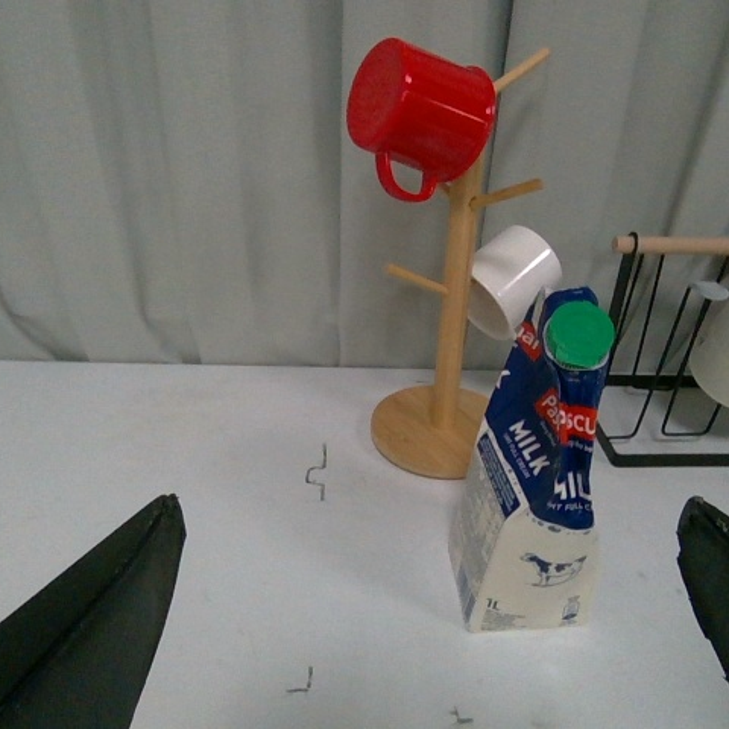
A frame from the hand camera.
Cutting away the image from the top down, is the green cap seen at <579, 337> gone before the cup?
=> no
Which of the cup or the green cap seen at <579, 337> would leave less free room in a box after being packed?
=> the cup
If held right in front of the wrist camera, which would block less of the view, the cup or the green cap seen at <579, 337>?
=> the green cap
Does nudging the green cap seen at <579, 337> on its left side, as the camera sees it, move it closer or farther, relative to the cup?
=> farther
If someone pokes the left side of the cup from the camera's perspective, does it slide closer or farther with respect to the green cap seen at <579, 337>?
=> closer
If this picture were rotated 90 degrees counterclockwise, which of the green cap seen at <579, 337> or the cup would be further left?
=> the cup
